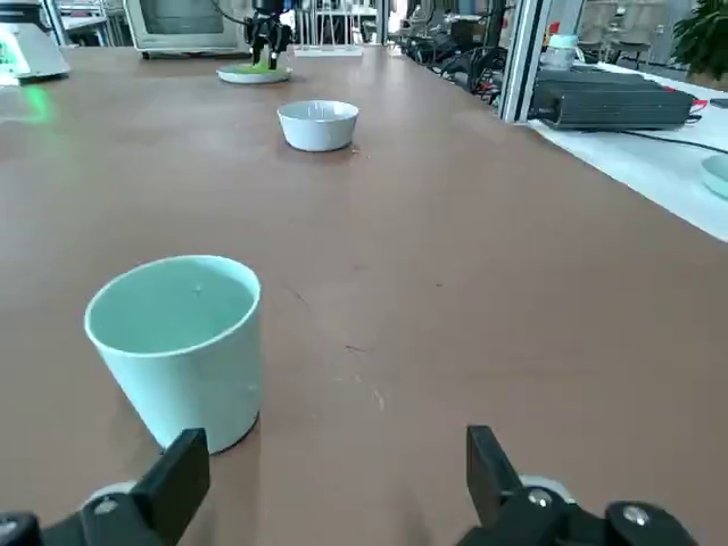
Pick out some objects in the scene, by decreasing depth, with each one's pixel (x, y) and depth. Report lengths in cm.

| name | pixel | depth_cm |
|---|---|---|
| white microwave | [191, 26] | 131.0 |
| green sponge | [259, 68] | 110.7 |
| white plate | [229, 73] | 103.4 |
| white bowl | [311, 125] | 60.0 |
| mint green cup | [180, 336] | 25.4 |

